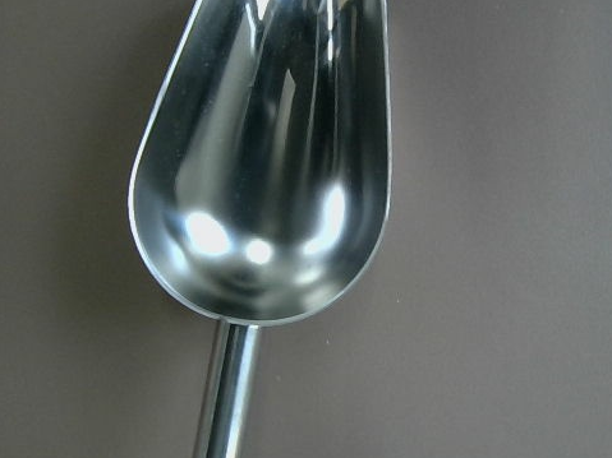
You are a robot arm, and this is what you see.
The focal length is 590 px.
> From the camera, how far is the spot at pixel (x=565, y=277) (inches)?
Around 10.1 inches.
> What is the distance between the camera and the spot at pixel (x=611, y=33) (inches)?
About 9.5 inches.
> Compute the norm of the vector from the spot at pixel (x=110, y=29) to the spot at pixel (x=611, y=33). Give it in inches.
The distance is about 8.5 inches.
